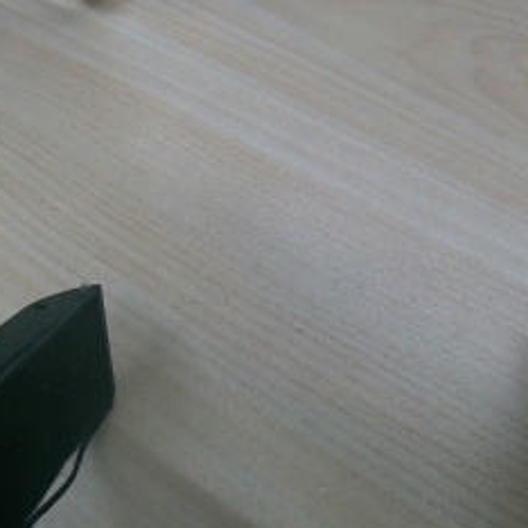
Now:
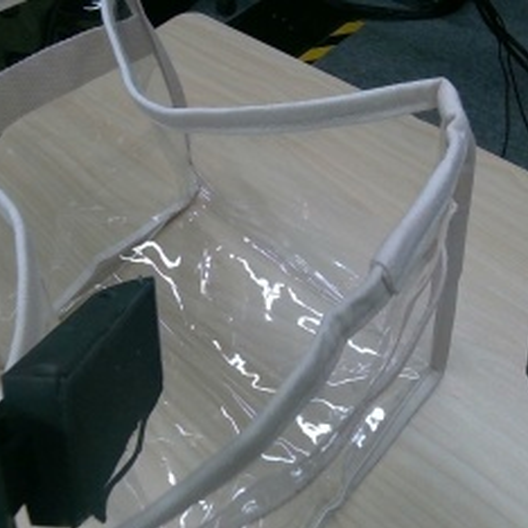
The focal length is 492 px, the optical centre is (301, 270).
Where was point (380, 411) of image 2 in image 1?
out of view
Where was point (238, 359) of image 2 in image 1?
out of view
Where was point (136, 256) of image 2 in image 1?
out of view
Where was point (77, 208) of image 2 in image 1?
out of view
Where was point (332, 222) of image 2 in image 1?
out of view
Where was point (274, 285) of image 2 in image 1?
out of view
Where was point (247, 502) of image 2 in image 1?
out of view
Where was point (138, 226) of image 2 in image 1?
out of view
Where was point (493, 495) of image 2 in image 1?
out of view
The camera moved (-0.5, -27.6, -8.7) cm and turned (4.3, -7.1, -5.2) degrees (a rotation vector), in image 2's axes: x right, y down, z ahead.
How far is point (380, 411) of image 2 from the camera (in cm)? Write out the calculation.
Match in image 1: out of view, so can't triangulate
Estimated depth ≈ 31.3 cm
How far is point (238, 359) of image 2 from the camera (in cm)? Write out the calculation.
Match in image 1: out of view, so can't triangulate
Estimated depth ≈ 33.7 cm
